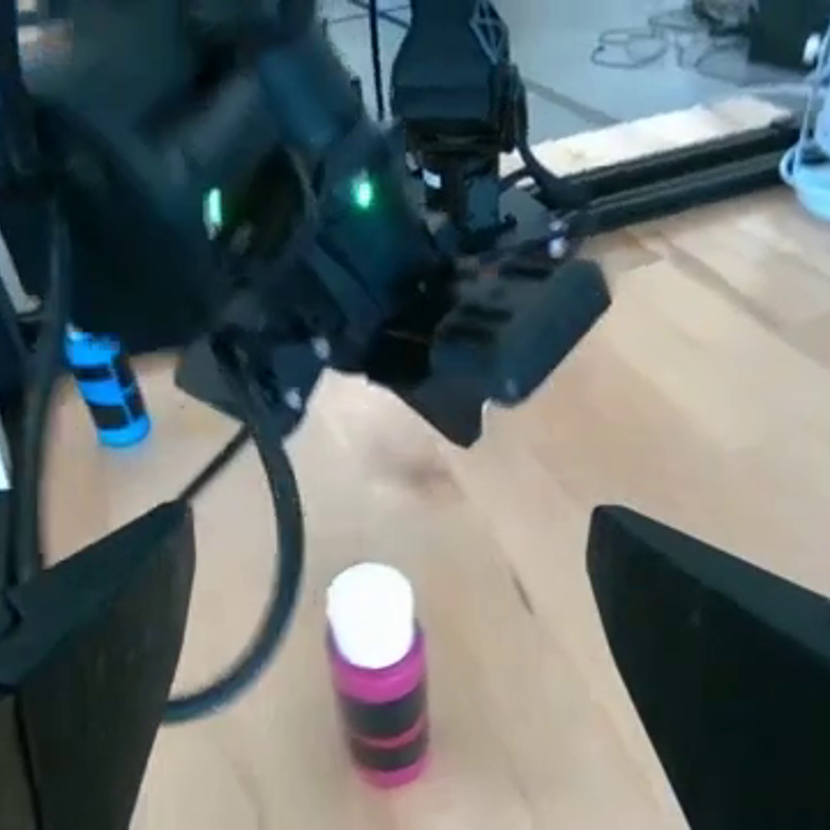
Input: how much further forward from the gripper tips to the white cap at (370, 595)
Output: About 10.7 cm, forward only.
